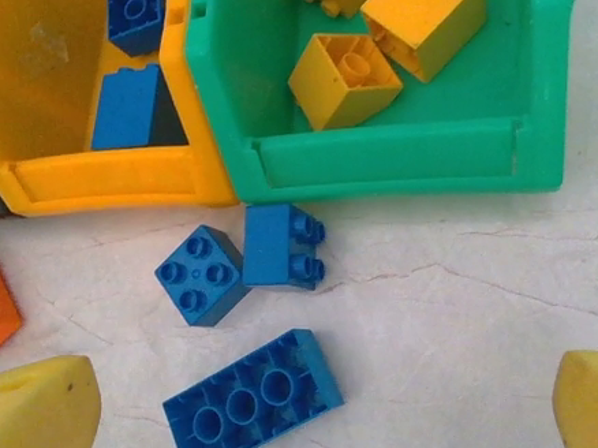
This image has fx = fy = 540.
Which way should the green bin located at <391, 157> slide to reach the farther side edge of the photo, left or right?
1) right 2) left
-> 2
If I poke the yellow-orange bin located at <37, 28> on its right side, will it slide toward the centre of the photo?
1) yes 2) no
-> 2
